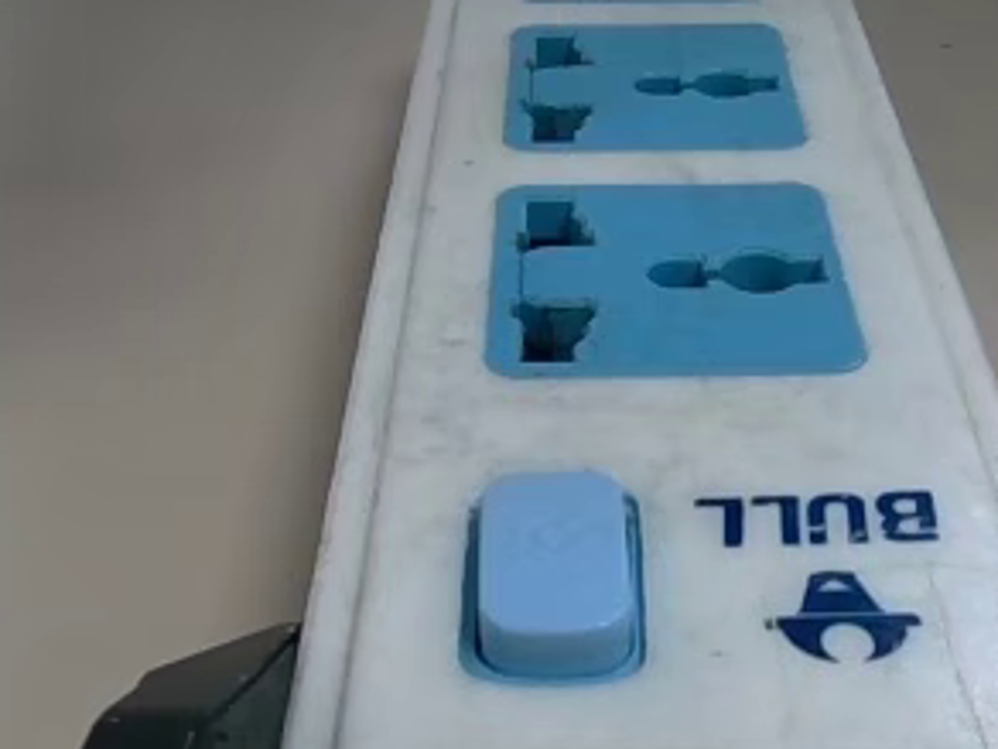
the blue switch width, estimated ... 1 centimeter
the blue switch depth estimate ... 9 centimeters
